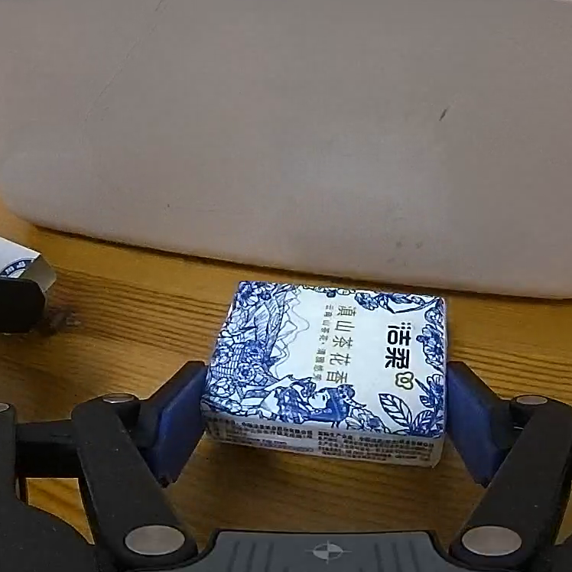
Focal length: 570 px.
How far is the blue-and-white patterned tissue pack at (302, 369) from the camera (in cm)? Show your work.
Real span ≈ 5.7 cm
Edge pixels: (210, 362), (444, 382)
Span in pixels = √((444 - 210)² + (382 - 362)²) = 235 px
Depth = focal length × real span / span in pixels = 570 × 5.7 / 235 = 13.8 cm
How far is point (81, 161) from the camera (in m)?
0.188
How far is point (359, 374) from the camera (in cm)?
13.3
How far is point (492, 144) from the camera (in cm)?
15.0
